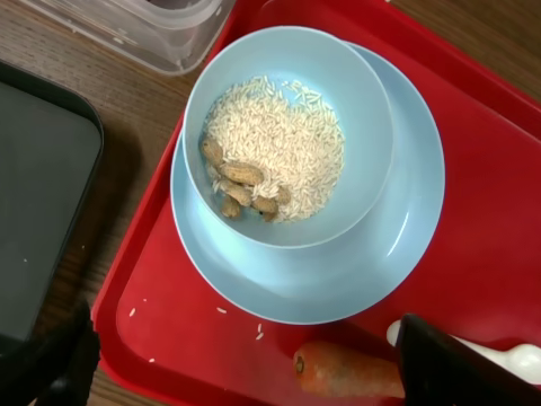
Prompt: distance from camera to pixel (2, 177)? Roughly is fine. Write numbers in words.
Response: twenty-one centimetres

Prompt: Calculate the distance from the pale bowl at (280, 68) to pixel (95, 314). Roughly is fine. Write numbers in words.
Response: twenty centimetres

Prompt: In terms of distance to the camera, which is greater: the pale bowl at (280, 68) or the smooth round plate at (405, 214)?
Response: the smooth round plate

Prompt: Who is nearer to the camera, pixel (507, 44) or pixel (82, 388)?
Response: pixel (82, 388)

Prompt: Given pixel (469, 201) and pixel (285, 161), return the one farther from the camera.
Response: pixel (469, 201)

Prompt: How far away does pixel (95, 314) sit from the point where this was shot? Roughly is fine. Write numbers in words.
Response: twenty-two centimetres

Prompt: I'd like the distance from the camera to pixel (95, 21). Roughly is fine. Write numbers in words.
Response: twenty-two centimetres

